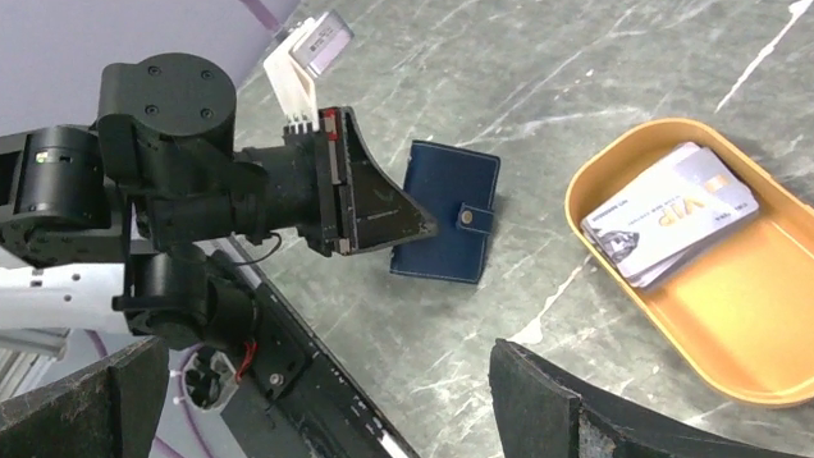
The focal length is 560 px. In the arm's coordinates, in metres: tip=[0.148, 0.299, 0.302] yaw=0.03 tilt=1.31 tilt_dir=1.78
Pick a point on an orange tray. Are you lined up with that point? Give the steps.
Orange tray: pixel (767, 312)
Going straight down, the gripper lands at: (581, 450)
Error right in the picture ≈ 0.120 m
Error up in the picture ≈ 0.072 m
Picture right, in the arm's axes = (cos(yaw), sin(yaw)) = (cos(0.03), sin(0.03)) = (1.000, 0.030)
Picture up, in the arm's axes = (-sin(yaw), cos(yaw)) = (-0.030, 1.000)
Move = error right × picture right + error up × picture up = 0.120 × (1.000, 0.030) + 0.072 × (-0.030, 1.000) = (0.118, 0.076) m
Goal = tip + move = (0.148, 0.299) + (0.118, 0.076) = (0.266, 0.375) m
Length of the move = √(0.118² + 0.076²) = 0.140 m
Lined up (within 0.02 m)? 0.140 ≥ 0.02, so no
